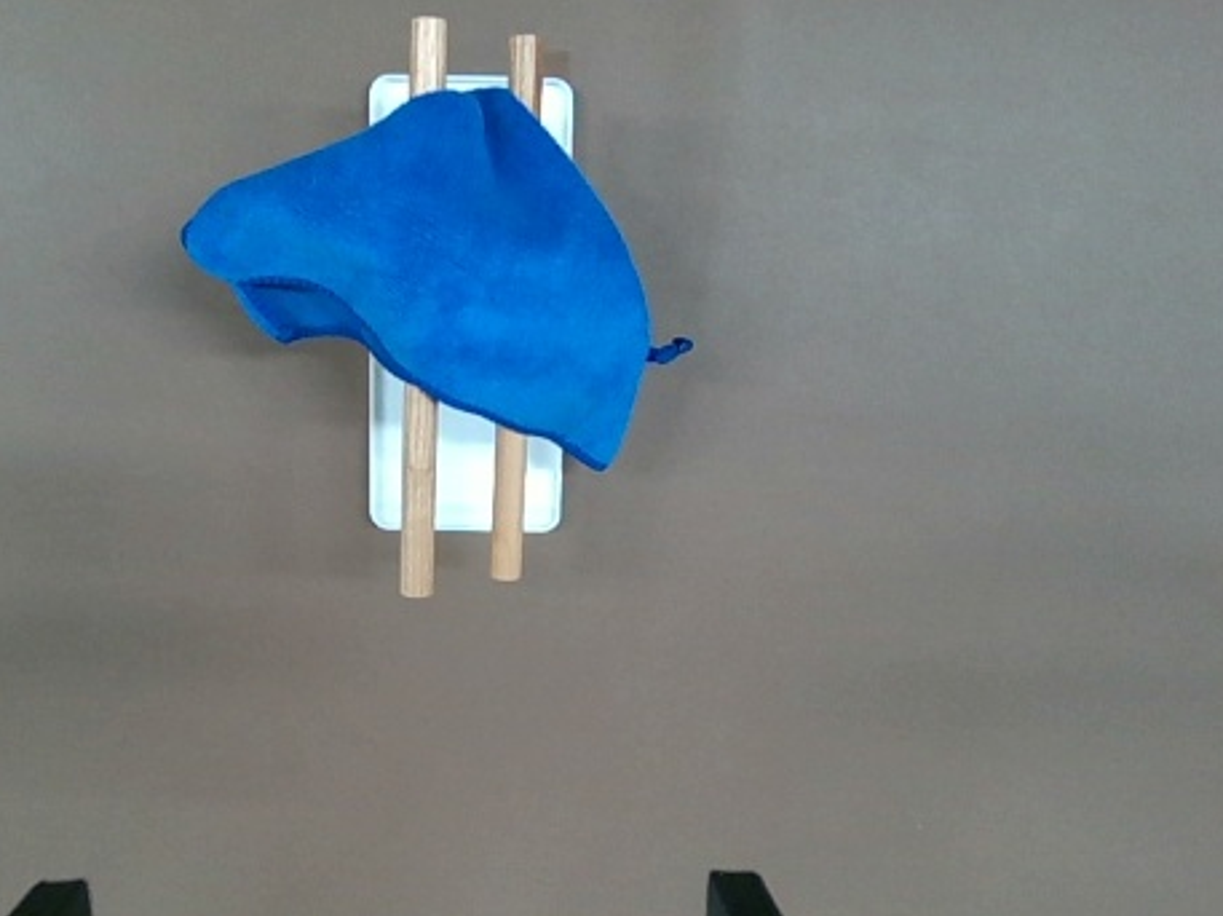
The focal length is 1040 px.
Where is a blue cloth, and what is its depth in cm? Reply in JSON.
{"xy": [442, 237], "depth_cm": 40.7}
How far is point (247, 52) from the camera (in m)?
0.535
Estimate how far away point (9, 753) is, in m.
0.608
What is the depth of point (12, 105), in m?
0.539
